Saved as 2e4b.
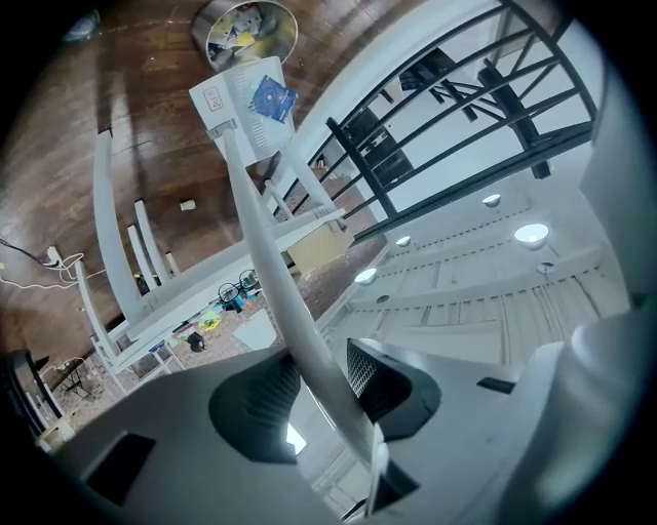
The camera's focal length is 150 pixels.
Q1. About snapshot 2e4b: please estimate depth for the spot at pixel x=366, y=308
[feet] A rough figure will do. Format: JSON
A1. {"value_ft": 14}

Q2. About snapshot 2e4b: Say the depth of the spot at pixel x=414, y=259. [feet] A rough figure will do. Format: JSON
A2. {"value_ft": 15}

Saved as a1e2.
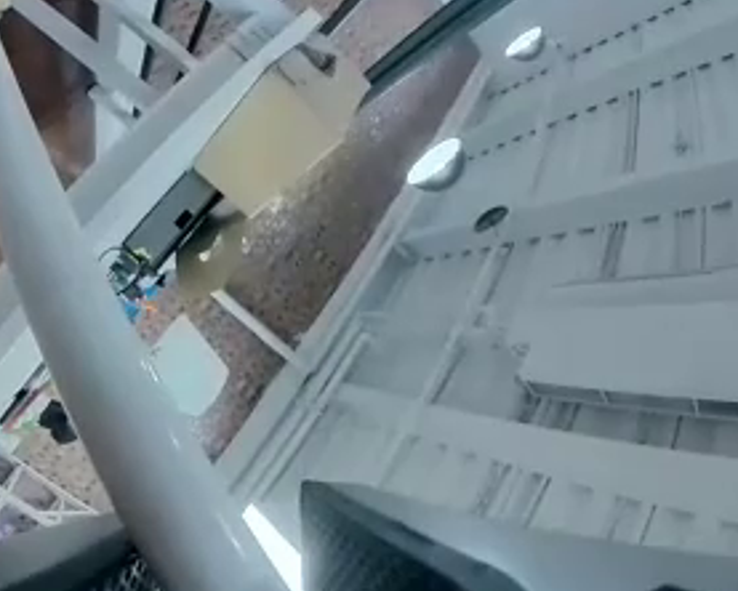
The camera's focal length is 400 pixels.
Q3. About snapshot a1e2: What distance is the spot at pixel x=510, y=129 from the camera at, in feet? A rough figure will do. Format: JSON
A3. {"value_ft": 17}

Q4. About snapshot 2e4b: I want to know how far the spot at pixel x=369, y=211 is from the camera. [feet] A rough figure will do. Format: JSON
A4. {"value_ft": 22}

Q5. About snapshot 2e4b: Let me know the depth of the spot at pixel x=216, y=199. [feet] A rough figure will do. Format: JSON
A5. {"value_ft": 3}

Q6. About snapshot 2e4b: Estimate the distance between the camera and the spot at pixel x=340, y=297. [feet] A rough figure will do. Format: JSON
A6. {"value_ft": 16}

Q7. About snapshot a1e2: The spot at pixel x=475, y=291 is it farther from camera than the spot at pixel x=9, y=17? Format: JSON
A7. {"value": true}

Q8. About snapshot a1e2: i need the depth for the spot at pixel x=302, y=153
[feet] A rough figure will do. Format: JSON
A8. {"value_ft": 2}

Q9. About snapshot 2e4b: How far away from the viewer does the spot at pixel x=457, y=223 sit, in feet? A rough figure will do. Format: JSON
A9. {"value_ft": 14}

